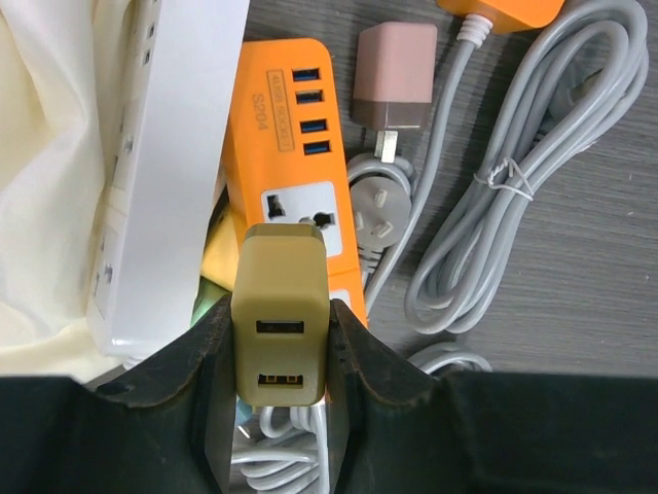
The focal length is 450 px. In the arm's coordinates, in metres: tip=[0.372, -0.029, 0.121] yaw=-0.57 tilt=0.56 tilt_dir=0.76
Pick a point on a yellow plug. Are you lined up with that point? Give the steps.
Yellow plug: pixel (281, 309)
Spot straight below the gripper: (278, 303)
Gap right in the image ~ -0.004 m
Gap up in the image ~ 0.014 m
Image right, in the arm's axes = (cos(yaw), sin(yaw)) = (cos(-0.57), sin(-0.57)) = (0.842, -0.540)
Image up, in the arm's axes = (-sin(yaw), cos(yaw)) = (0.540, 0.842)
Move = gap right * image right + gap up * image up = -0.004 * (0.842, -0.540) + 0.014 * (0.540, 0.842) = (0.004, 0.014) m
Goal = tip + move = (0.372, -0.029) + (0.004, 0.014) = (0.376, -0.015) m
Length of the move = sqrt(0.004**2 + 0.014**2) = 0.015 m
Lined up (within 0.02 m)? 0.015 < 0.02, so yes
